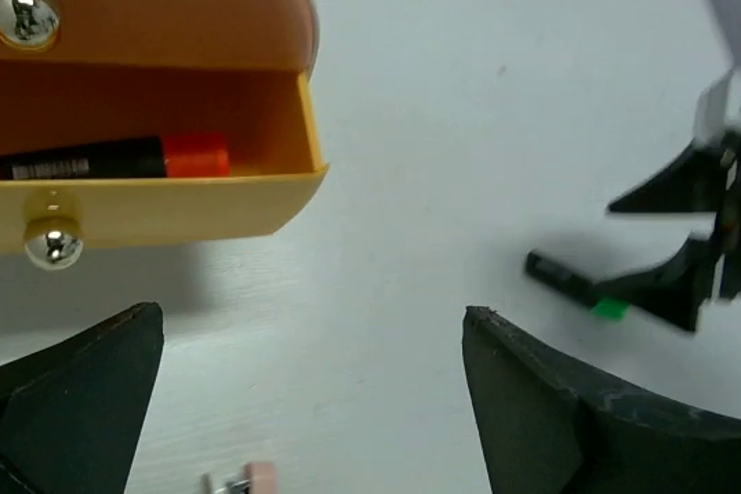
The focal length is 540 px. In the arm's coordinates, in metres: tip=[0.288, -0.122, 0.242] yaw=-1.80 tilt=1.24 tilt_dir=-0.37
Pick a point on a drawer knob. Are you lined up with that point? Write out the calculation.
Drawer knob: at (53, 240)
Where the gripper would land if it went straight down: (189, 387)
Offset right in the picture ~ -0.078 m
Offset up in the picture ~ 0.042 m
Picture right, in the arm's axes = (cos(yaw), sin(yaw)) = (cos(-1.80), sin(-1.80)) = (-0.227, -0.974)
Picture up, in the arm's axes = (-sin(yaw), cos(yaw)) = (0.974, -0.227)
Move = offset right * picture right + offset up * picture up = -0.078 * (-0.227, -0.974) + 0.042 * (0.974, -0.227) = (0.059, 0.066) m
Target = tip + move = (0.288, -0.122) + (0.059, 0.066) = (0.347, -0.056) m
Distance to move = sqrt(0.059**2 + 0.066**2) = 0.089 m
Lined up (within 0.02 m)? 0.089 >= 0.02, so no
